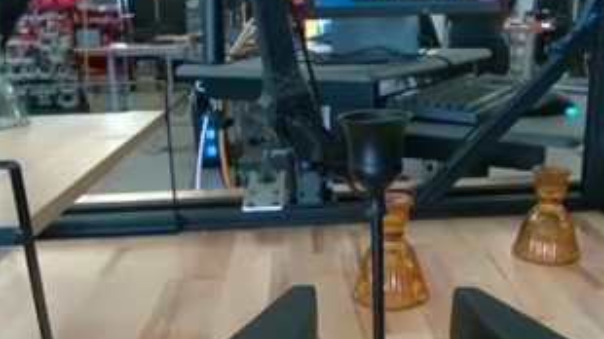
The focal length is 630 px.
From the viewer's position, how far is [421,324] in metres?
0.494

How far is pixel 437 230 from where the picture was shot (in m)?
0.683

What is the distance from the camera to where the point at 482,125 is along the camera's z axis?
0.782m

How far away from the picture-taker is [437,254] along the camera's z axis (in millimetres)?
629

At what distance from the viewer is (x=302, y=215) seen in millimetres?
769

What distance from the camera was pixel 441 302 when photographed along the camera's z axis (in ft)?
1.714

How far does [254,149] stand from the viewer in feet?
2.608
